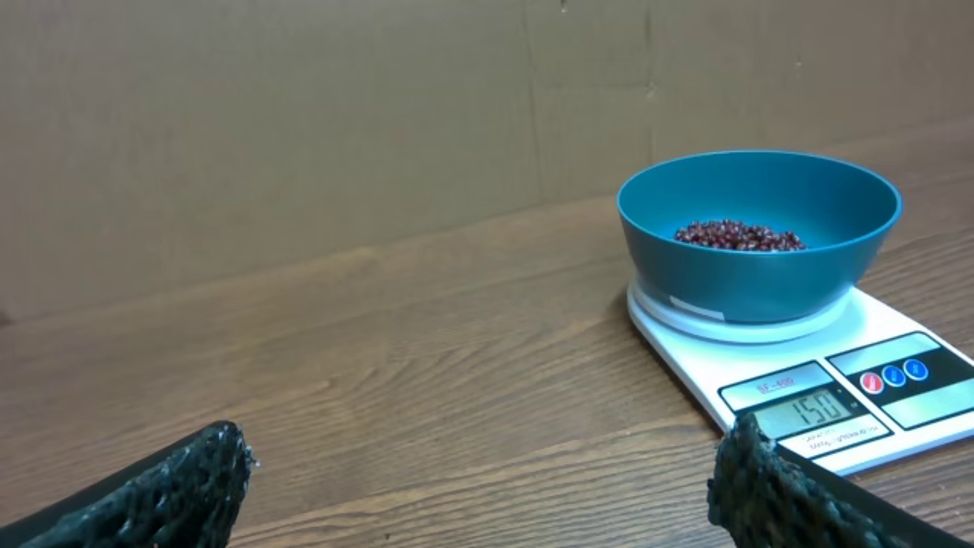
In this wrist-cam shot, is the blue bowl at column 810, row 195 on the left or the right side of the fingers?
right
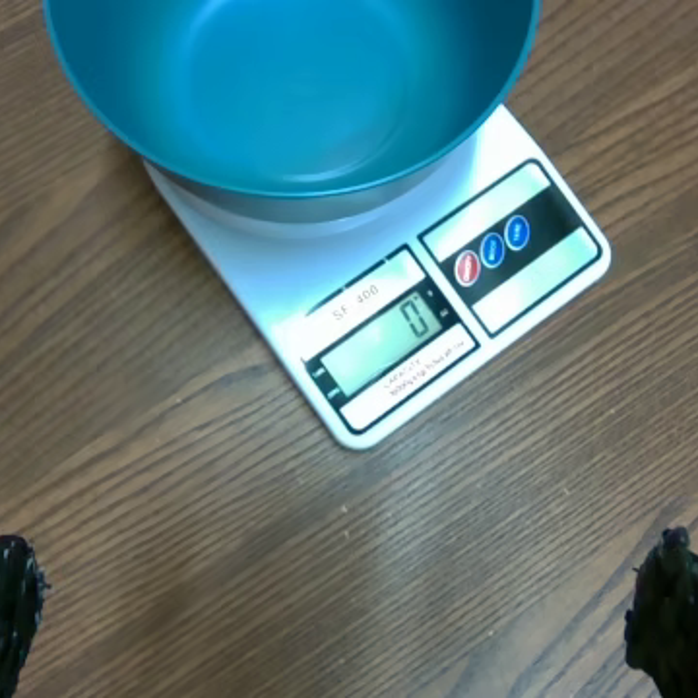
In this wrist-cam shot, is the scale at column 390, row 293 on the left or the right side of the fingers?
right
